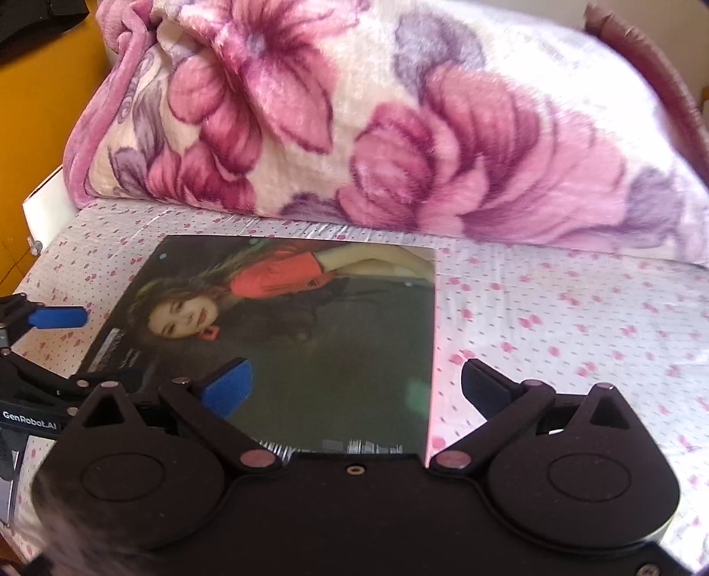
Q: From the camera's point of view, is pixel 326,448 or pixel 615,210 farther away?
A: pixel 615,210
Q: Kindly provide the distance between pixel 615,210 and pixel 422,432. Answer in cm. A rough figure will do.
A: around 39 centimeters
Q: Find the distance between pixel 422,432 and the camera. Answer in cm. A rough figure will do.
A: around 17 centimeters
